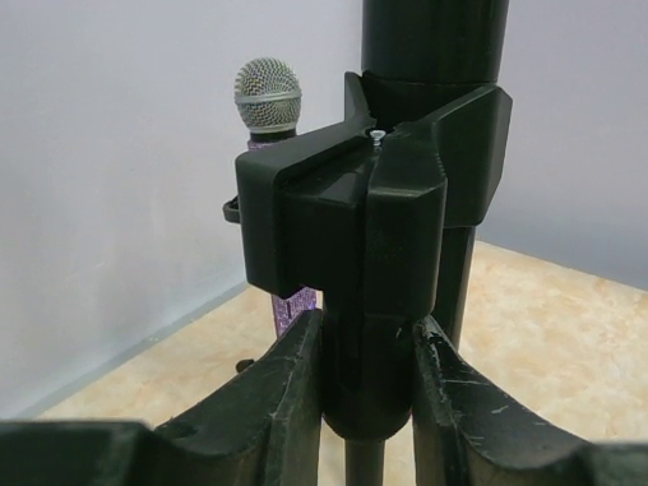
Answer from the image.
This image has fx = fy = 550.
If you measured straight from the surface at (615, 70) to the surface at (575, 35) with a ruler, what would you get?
6 centimeters
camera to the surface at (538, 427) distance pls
7 centimeters
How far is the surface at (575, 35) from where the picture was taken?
63 centimeters
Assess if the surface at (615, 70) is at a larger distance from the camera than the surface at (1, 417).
yes
